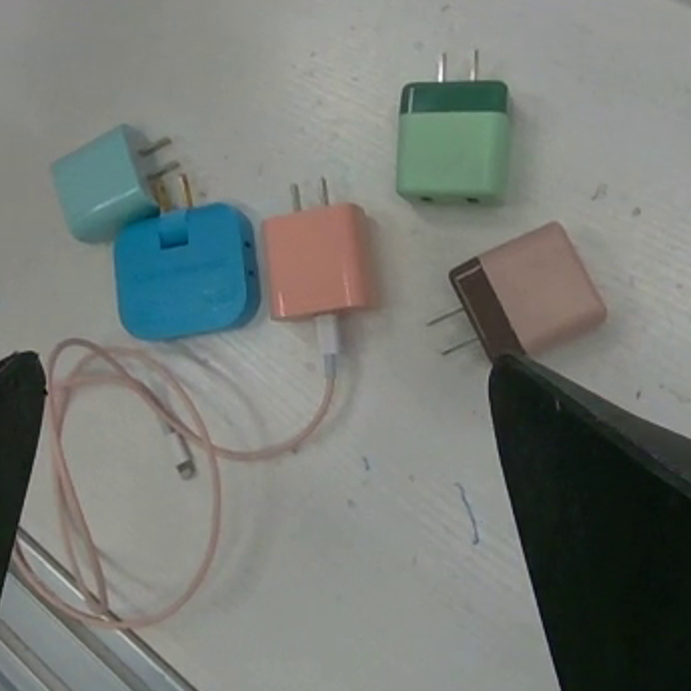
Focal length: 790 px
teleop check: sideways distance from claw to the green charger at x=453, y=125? 7.0 cm to the right
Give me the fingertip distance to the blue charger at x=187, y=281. 20.1 cm
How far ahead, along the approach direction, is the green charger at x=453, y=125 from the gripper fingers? 15.4 cm
